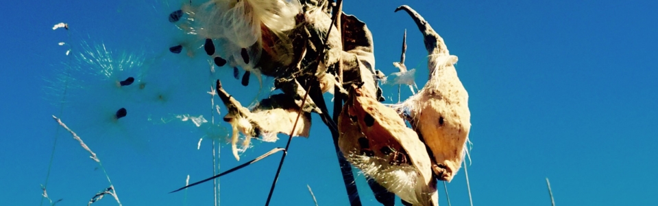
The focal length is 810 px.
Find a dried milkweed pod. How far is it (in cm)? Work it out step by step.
Position in the image: (439, 106)
Edges: (415, 11), (449, 180)
Apparent size = √((449 - 415)² + (180 - 11)²) = 172 px
Real size ≈ 9.9 cm
Depth = focal length × real size / apparent size = 810 × 9.9 / 172 = 46.6 cm
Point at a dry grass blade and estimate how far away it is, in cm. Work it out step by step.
Position in the image: (234, 168)
Edges: (171, 191), (284, 149)
Apparent size = √((284 - 171)² + (191 - 149)²) = 121 px
Real size ≈ 5.9 cm
Depth = focal length × real size / apparent size = 810 × 5.9 / 121 = 39.5 cm
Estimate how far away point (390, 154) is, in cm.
42.9
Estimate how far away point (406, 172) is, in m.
0.434
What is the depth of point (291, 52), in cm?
49.8
